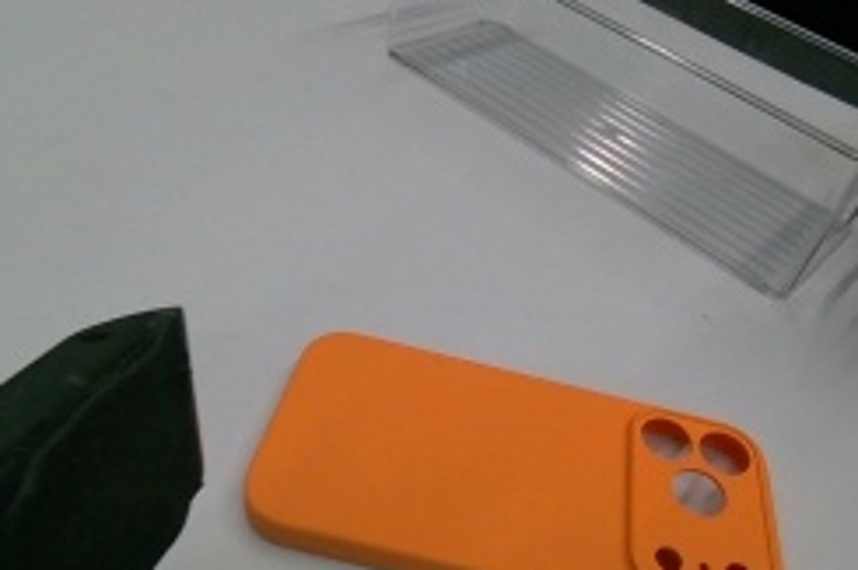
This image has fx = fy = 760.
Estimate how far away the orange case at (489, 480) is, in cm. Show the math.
Actual size: about 15.1 cm
Edge pixels: (269, 427), (780, 551)
Apparent size = sqrt((780 - 269)^2 + (551 - 427)^2) = 526 px
Depth = focal length * actual size / apparent size = 760 * 15.1 / 526 = 21.8 cm
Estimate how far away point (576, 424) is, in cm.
24.1
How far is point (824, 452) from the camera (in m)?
0.272
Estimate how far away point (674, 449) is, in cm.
24.7
